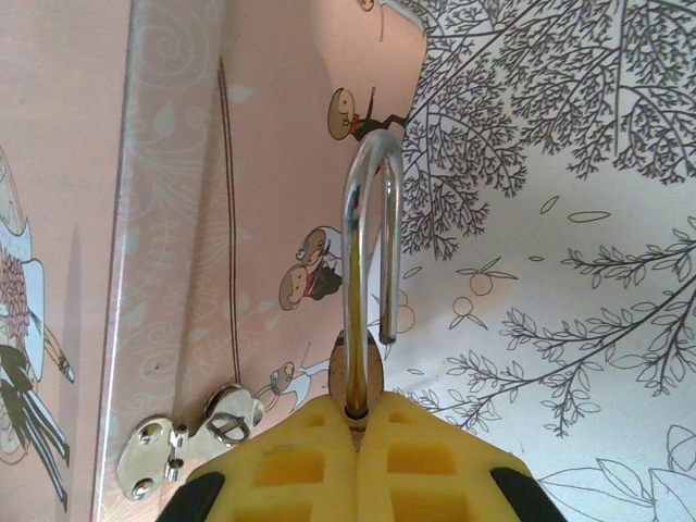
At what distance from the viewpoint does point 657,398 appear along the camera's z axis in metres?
0.098

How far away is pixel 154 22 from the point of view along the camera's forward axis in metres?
0.067

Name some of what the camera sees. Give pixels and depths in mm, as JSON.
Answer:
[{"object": "tiny brass padlock", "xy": [356, 369], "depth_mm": 86}]

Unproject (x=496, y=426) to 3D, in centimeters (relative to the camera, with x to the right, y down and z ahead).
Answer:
(4.2, 4.8, 12.3)

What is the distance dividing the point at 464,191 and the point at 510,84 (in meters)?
0.031

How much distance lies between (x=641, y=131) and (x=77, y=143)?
123 millimetres

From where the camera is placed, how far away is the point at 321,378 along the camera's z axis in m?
0.147

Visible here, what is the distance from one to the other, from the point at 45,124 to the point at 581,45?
0.129 m

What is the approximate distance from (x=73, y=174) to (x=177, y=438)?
0.064m

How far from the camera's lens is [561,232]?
0.108 m

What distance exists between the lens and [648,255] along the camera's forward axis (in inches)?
3.82

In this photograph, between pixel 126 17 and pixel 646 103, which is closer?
pixel 126 17

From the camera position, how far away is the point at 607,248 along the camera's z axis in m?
0.102

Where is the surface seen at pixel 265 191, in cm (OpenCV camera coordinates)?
(-2.0, -1.6, 9.8)

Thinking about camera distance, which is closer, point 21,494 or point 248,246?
point 248,246

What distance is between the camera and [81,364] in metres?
0.094

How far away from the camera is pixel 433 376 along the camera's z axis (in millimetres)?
135

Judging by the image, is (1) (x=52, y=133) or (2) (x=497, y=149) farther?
(2) (x=497, y=149)
